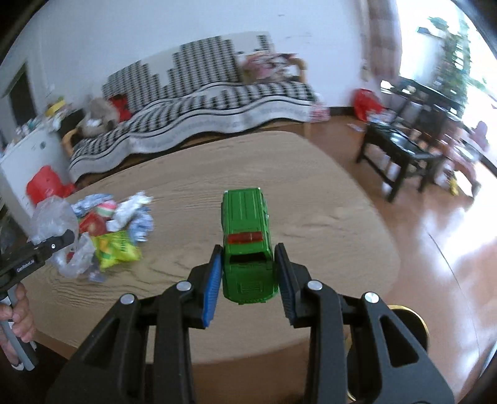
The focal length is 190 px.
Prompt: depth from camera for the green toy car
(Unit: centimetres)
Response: ~11.0cm

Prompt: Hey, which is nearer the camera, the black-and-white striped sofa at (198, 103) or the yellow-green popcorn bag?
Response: the yellow-green popcorn bag

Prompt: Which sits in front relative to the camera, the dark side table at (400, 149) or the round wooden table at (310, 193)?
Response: the round wooden table

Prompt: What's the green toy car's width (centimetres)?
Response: ~2.9cm

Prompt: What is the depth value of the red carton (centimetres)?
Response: ~27.9cm

